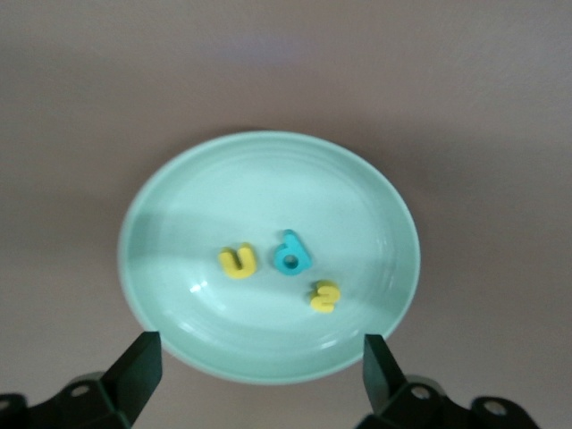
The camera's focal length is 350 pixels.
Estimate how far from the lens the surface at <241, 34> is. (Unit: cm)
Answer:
19.6
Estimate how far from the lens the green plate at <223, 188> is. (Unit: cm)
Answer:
22.5
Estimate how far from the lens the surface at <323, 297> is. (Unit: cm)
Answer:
25.9
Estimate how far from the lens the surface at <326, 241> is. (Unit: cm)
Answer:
24.5
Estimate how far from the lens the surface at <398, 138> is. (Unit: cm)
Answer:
22.3
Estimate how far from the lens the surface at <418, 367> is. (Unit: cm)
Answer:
31.0
